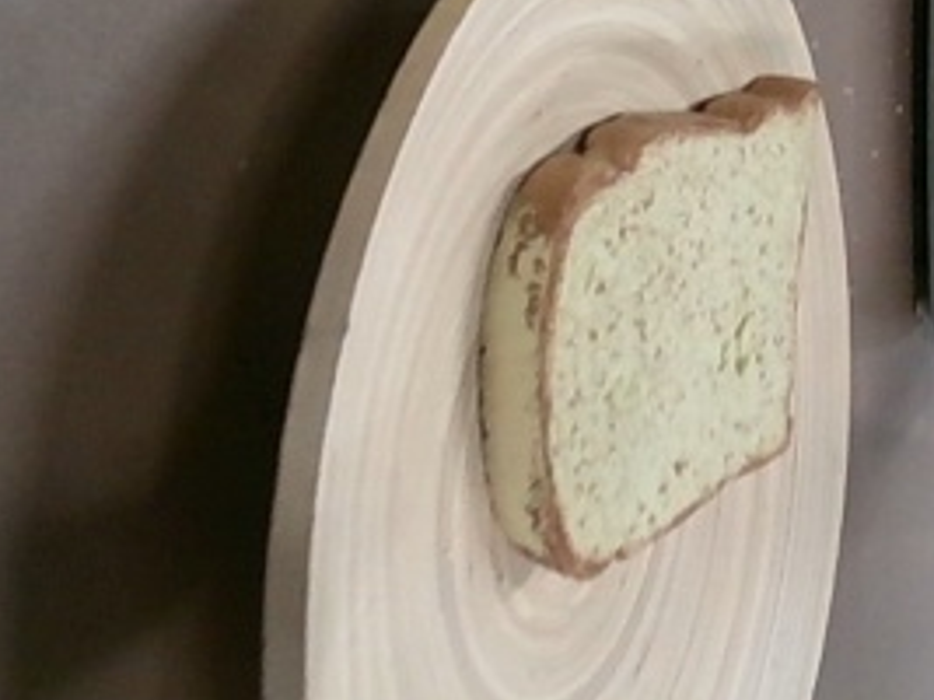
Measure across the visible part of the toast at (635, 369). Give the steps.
Actual size ≈ 11.1 cm
Endpoints: (613, 562), (665, 114)
Size in the image = √((665 − 613)² + (562 − 114)²) = 451 px
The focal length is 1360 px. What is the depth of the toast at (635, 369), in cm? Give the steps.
Depth = focal length × actual size ÷ size in the image = 1360 × 11.1 ÷ 451 = 33.5 cm
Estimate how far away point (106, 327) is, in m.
0.229
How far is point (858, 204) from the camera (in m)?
0.629
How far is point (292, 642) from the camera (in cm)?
20.4
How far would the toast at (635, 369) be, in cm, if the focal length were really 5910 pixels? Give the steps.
Depth = focal length × actual size ÷ size in the image = 5910 × 11.1 ÷ 451 = 145.5 cm
